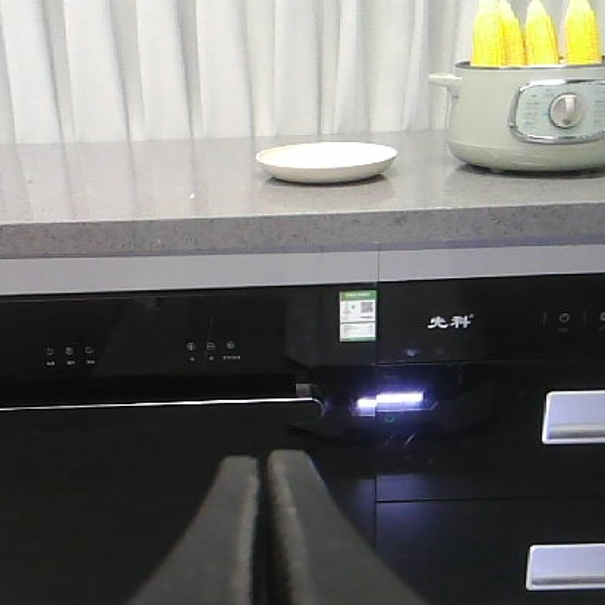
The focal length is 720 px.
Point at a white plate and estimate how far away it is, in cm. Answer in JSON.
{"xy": [292, 167], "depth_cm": 93.7}
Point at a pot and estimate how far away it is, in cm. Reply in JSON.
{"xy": [522, 117], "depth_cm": 88.9}
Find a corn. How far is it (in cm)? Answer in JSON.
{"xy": [580, 28], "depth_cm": 98.3}
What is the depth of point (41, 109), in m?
1.400
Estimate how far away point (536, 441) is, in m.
0.936
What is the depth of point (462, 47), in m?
1.332
